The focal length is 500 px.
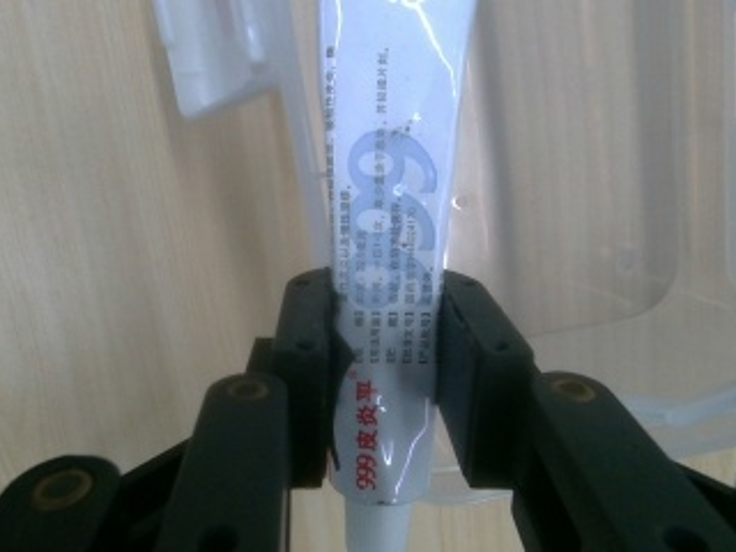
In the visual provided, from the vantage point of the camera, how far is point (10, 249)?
0.21 m

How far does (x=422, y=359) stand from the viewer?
92 mm

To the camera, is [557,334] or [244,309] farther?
[557,334]

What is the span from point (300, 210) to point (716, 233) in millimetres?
208

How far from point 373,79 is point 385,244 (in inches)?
1.07

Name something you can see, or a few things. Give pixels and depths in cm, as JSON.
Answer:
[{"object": "box", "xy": [594, 208], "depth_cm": 24.9}, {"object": "tube", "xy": [380, 231], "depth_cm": 8.6}]

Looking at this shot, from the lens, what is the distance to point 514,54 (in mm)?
228

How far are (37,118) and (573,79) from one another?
9.35 inches

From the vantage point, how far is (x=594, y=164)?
0.802ft

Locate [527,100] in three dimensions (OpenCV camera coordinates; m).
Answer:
(0.073, -0.080, 0.233)

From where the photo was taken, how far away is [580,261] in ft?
0.83

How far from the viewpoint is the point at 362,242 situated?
0.09 meters

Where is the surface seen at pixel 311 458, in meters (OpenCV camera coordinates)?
(-0.009, 0.029, 0.078)

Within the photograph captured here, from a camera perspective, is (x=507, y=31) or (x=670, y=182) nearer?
(x=507, y=31)

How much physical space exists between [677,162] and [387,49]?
0.23 m

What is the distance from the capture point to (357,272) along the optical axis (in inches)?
3.46

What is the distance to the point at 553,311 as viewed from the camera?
25.6 cm
